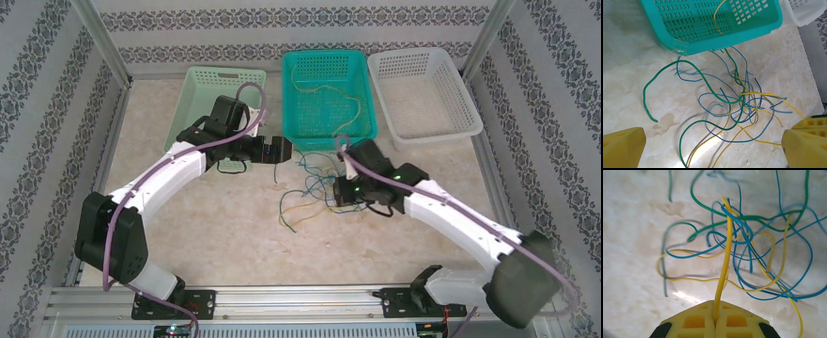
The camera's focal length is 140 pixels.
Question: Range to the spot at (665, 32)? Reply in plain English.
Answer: Relative to the camera, the spot at (665, 32) sits at a depth of 0.144 m.

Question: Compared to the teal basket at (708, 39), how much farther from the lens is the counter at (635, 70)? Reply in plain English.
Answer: Along the viewing axis, the counter at (635, 70) lies beyond the teal basket at (708, 39) by 0.046 m.

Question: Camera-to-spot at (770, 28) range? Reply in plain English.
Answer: The picture puts the spot at (770, 28) at a depth of 0.250 m.

